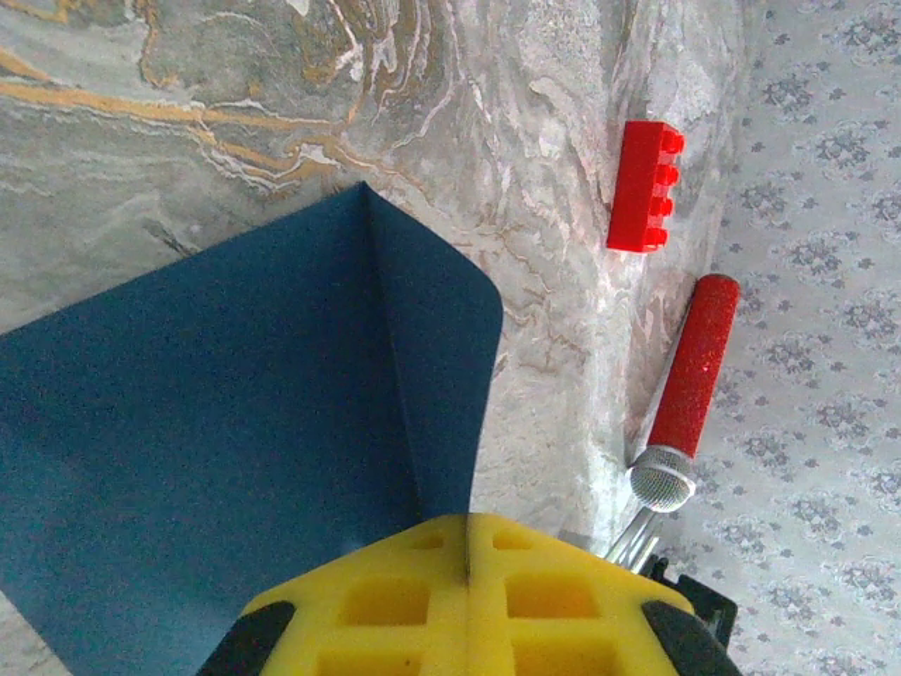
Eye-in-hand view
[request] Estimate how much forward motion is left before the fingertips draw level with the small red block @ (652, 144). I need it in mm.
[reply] 216
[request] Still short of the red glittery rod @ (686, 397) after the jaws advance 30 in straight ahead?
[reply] No.
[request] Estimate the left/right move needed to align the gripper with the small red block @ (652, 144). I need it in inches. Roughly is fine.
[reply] 4 right
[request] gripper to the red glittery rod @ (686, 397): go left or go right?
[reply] right
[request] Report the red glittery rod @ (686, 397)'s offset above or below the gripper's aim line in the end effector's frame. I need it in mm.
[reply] 181 down
